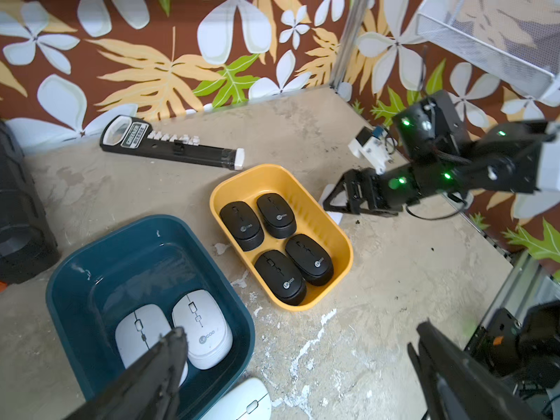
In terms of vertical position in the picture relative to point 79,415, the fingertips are further up.
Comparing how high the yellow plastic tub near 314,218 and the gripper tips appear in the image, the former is higher.
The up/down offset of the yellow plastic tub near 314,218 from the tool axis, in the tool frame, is 13.5 centimeters down.
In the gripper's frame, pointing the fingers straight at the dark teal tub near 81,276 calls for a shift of 30.1 centimeters to the left and 13.3 centimeters down.
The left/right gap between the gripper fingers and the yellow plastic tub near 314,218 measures 1.6 centimeters to the right.
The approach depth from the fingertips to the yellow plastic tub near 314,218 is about 32.9 centimeters.
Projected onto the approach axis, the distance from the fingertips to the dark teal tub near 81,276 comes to 17.9 centimeters.
